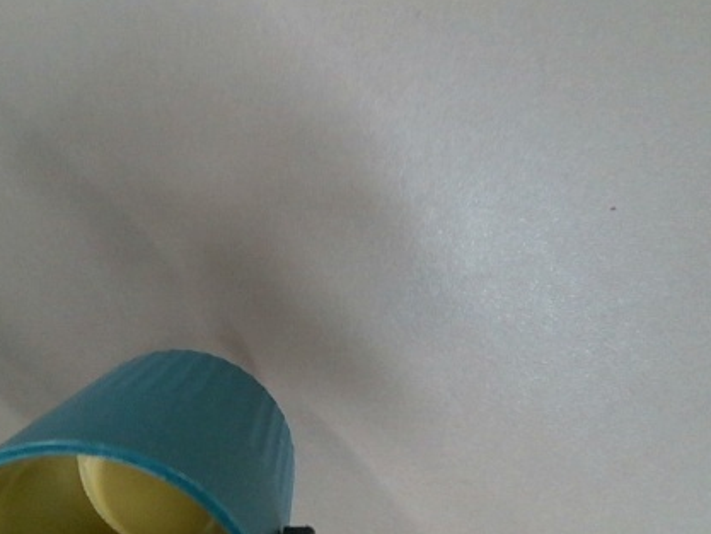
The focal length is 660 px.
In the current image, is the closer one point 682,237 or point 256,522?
point 256,522

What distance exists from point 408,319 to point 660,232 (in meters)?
0.093

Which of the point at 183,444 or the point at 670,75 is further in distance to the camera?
the point at 670,75

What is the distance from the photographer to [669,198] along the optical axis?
237 mm

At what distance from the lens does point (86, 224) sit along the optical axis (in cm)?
23.9

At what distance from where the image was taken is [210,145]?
0.772 ft

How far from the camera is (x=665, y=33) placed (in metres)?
0.230

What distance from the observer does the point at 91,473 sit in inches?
7.80

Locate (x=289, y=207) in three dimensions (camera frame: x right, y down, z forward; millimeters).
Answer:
(-24, -21, 238)

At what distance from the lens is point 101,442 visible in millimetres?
119

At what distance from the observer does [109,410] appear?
13.8 centimetres

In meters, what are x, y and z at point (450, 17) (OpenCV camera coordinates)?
(0.032, -0.083, 0.230)

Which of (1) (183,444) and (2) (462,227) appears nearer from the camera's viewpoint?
(1) (183,444)

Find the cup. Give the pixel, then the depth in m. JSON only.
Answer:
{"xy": [103, 507], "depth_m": 0.198}

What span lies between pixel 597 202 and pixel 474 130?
0.050 m

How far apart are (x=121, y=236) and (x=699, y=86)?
0.207 meters

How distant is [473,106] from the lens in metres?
0.234

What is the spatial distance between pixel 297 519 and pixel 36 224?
0.493 ft
